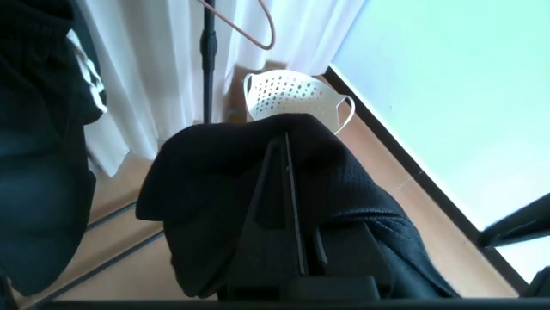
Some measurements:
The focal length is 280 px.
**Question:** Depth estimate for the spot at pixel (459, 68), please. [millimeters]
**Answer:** That's 1107 millimeters.

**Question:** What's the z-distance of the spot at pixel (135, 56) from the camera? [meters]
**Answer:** I'd estimate 0.835 meters.

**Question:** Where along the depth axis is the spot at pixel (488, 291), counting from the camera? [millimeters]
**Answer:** Roughly 1288 millimeters from the viewpoint.

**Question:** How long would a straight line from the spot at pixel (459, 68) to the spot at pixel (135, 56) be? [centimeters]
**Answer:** That's roughly 117.6 centimeters.

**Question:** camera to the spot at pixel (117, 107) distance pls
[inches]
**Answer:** Maybe 34.9 inches.

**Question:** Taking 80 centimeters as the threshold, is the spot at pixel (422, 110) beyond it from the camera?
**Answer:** Yep

